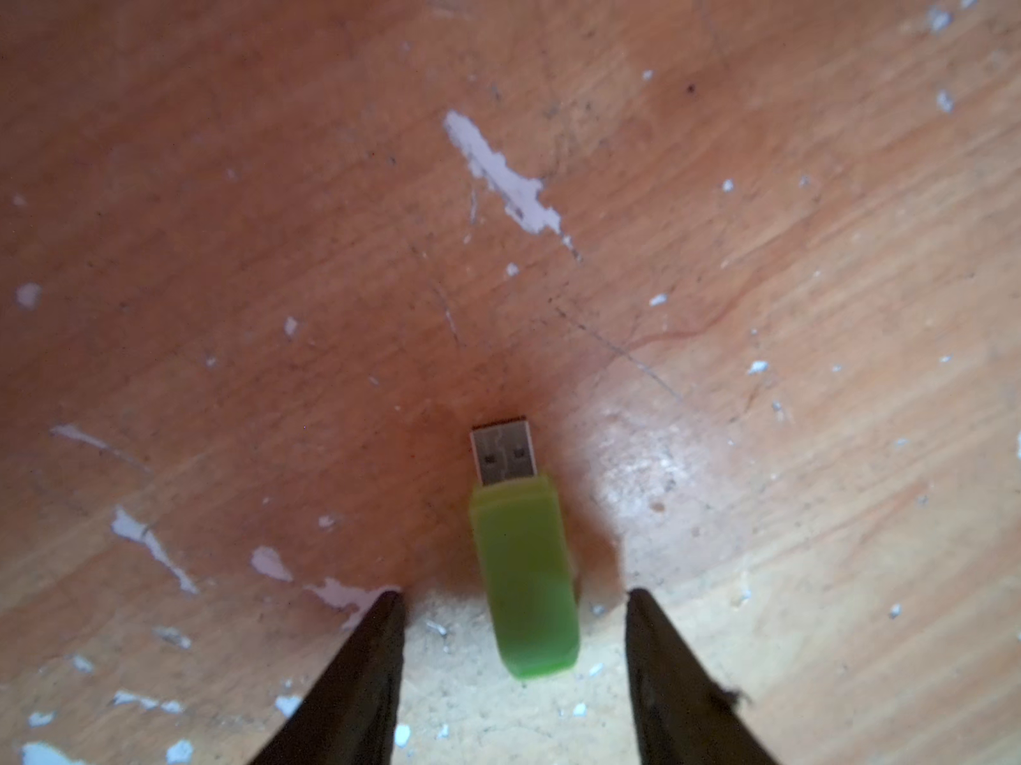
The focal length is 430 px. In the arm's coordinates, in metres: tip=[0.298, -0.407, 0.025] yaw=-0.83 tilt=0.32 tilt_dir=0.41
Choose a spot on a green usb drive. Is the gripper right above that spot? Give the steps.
Green usb drive: at (514, 503)
Going straight down, the gripper lands at: (514, 612)
Gap right in the picture ≈ -0.001 m
Gap up in the picture ≈ 0.028 m
Picture right, in the arm's axes = (cos(yaw), sin(yaw)) = (cos(-0.83), sin(-0.83)) = (0.675, -0.738)
Picture up, in the arm's axes = (-sin(yaw), cos(yaw)) = (0.738, 0.675)
Move = gap right · picture right + gap up · picture up = -0.001 · (0.675, -0.738) + 0.028 · (0.738, 0.675) = (0.020, 0.020) m
Target = tip + move = (0.298, -0.407) + (0.020, 0.020) = (0.318, -0.387) m
Distance to move = √(0.020² + 0.020²) = 0.028 m
Lined up (within 0.02 m)? 0.028 ≥ 0.02, so no
